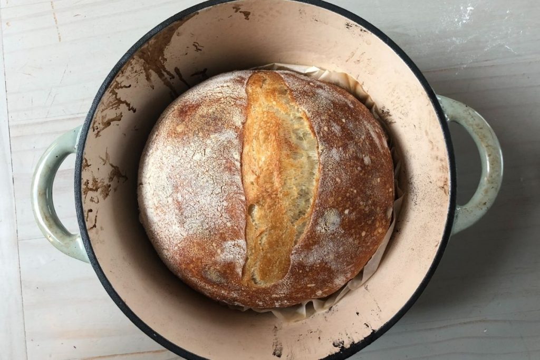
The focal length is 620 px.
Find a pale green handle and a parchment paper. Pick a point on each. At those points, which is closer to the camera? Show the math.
Pale green handle: pixel (486, 157), depth ~ 45.8 cm
Parchment paper: pixel (376, 257), depth ~ 50.6 cm
Depths: 45.8 < 50.6
Answer: pale green handle
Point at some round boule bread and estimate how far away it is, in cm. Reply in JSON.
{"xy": [265, 186], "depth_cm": 45.9}
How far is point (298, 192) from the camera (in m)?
0.464
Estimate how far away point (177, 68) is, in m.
0.516
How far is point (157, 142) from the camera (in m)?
0.491
